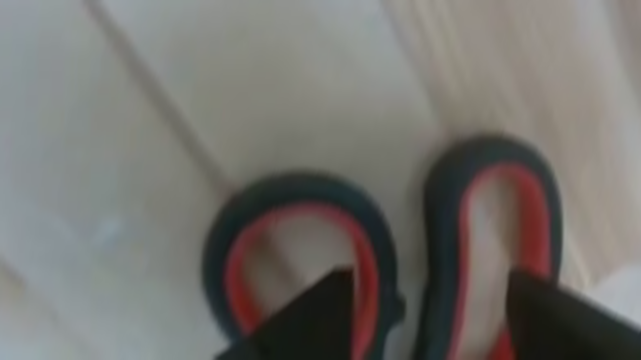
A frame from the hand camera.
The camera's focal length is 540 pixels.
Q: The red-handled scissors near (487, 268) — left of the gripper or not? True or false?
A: False.
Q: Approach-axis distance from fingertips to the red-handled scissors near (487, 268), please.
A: About 1.5 cm.
